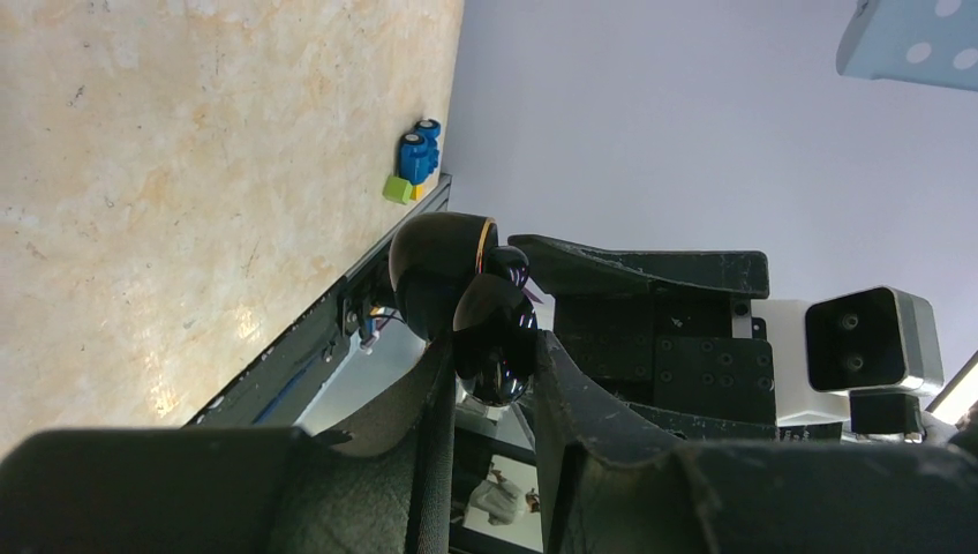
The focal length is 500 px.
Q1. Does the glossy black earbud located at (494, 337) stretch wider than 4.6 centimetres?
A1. no

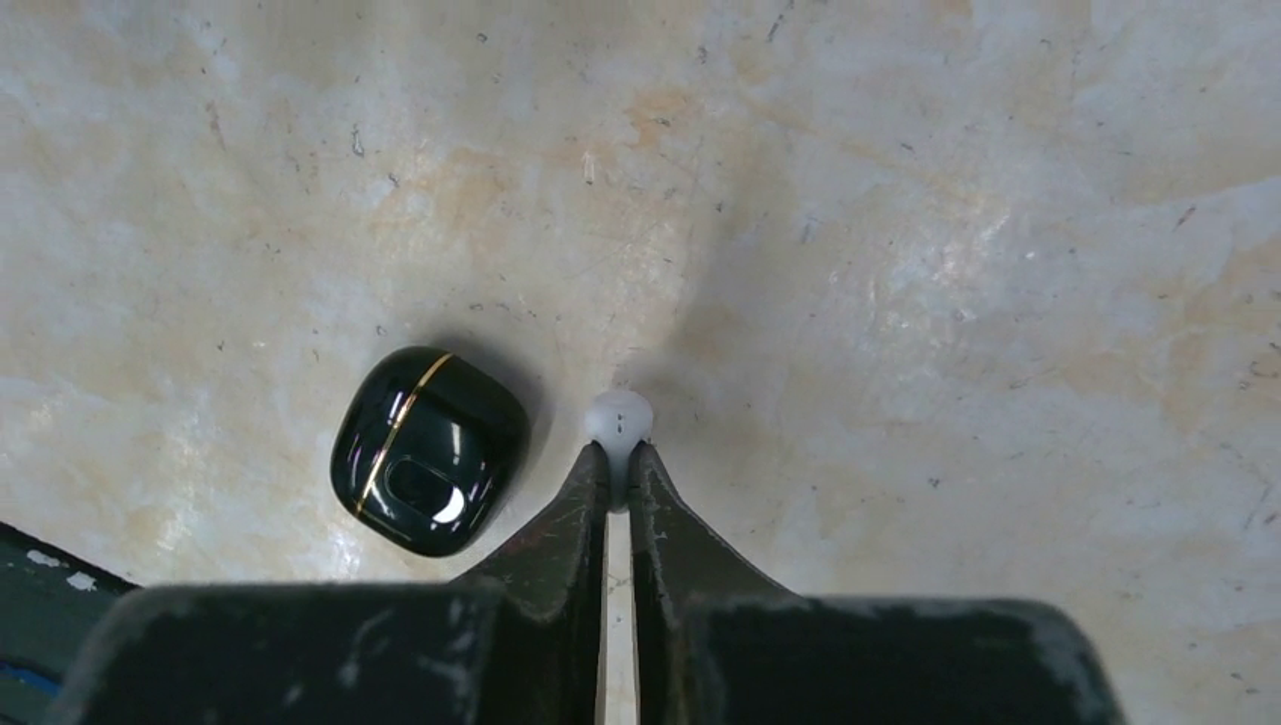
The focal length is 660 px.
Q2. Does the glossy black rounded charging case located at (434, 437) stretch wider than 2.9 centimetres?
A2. yes

